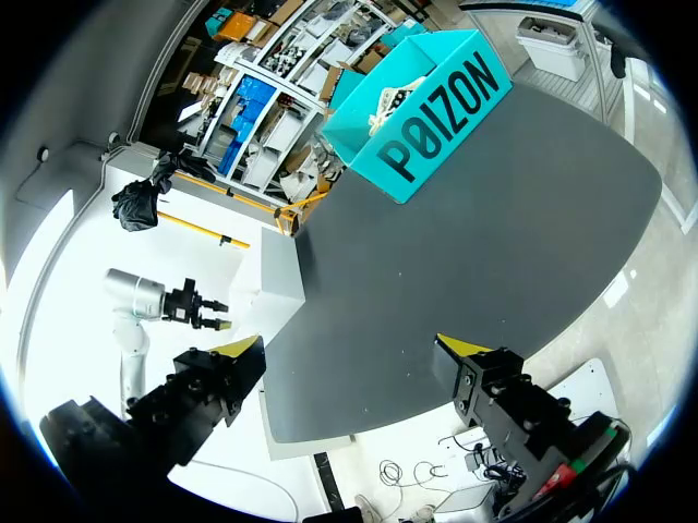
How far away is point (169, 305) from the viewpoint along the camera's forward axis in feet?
1.40

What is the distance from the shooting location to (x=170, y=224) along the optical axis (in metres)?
1.65

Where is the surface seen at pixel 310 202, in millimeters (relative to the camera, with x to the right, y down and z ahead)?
(-426, -607, 2369)

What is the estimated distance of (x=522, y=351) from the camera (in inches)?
8.63

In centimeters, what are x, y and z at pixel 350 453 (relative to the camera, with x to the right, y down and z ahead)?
(0.3, 134.3, 115.7)

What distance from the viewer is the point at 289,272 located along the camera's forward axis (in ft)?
2.29

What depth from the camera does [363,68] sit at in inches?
59.60

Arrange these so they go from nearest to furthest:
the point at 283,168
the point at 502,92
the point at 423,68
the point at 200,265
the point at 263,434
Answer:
the point at 502,92, the point at 423,68, the point at 263,434, the point at 200,265, the point at 283,168

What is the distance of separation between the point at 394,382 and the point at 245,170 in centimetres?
261.7

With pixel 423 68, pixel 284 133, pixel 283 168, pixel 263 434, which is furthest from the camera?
pixel 283 168

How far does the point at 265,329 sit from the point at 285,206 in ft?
6.88

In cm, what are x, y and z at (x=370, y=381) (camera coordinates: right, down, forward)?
(3.8, 23.6, 39.5)

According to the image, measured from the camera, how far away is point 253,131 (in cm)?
187.9

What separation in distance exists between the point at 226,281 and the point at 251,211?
93.5 centimetres

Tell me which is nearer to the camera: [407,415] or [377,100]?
[407,415]

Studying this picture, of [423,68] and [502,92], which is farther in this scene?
[423,68]

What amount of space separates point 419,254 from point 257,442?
1.49 m

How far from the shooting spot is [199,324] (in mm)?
469

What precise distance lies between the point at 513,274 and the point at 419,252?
0.587ft

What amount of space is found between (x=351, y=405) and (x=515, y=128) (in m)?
0.64

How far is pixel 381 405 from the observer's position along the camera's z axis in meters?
0.36

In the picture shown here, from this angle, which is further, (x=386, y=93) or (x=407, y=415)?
(x=386, y=93)

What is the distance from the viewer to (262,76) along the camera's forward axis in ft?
4.71
